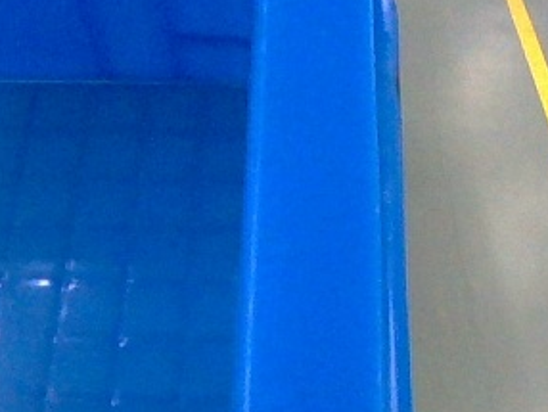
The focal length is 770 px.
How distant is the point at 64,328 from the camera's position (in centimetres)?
24.6

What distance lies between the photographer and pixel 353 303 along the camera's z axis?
8.1 cm

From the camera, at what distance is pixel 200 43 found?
0.889 ft

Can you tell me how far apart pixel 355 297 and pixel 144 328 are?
0.570ft

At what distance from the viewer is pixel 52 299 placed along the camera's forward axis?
0.826 ft

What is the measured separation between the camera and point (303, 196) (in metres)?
0.09

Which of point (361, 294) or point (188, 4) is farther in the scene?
point (188, 4)

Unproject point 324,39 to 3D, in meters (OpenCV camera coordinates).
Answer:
(0.006, -0.020, 0.098)

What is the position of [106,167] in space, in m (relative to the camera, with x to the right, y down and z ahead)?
(-0.060, -0.013, 0.276)

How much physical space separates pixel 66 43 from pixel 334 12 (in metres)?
0.20

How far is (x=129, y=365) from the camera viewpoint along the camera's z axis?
23.8cm

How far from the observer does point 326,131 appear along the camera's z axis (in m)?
0.09

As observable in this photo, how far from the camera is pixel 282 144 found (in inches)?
3.56

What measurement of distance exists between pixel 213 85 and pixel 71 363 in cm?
11.4

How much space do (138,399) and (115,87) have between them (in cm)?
12.2

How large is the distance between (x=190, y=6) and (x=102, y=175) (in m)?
0.07

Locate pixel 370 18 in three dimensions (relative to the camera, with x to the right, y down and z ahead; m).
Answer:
(0.012, -0.023, 0.102)

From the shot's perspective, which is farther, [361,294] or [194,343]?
[194,343]

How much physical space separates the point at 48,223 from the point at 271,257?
0.20m

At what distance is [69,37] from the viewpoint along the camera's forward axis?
0.28 metres
